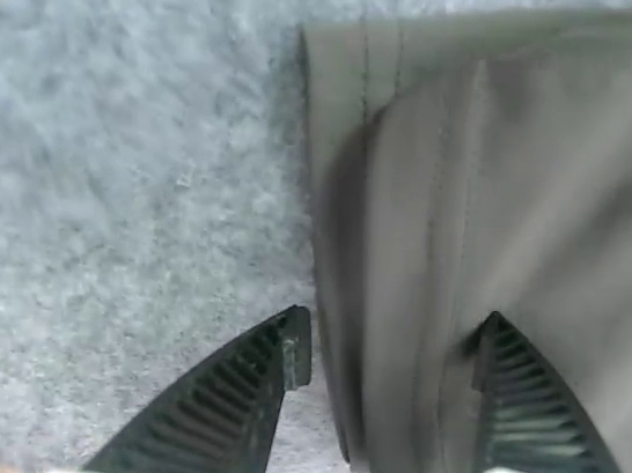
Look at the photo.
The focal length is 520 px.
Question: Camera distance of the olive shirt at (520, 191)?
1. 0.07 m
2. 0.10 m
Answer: 2. 0.10 m

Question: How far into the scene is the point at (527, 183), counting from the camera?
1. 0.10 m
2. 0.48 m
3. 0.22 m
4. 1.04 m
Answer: 1. 0.10 m

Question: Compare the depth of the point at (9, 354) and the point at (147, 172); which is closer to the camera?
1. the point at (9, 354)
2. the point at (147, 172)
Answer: 2. the point at (147, 172)

